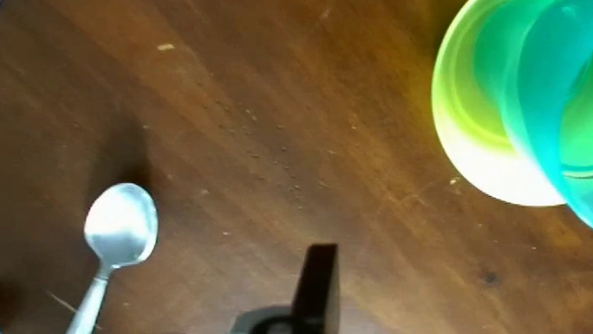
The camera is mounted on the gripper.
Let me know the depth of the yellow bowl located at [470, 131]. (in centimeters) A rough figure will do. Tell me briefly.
About 33 centimeters from the camera.
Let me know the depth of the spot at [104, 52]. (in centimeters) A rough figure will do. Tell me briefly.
About 33 centimeters from the camera.
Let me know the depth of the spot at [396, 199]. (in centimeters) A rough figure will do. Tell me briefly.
About 36 centimeters from the camera.
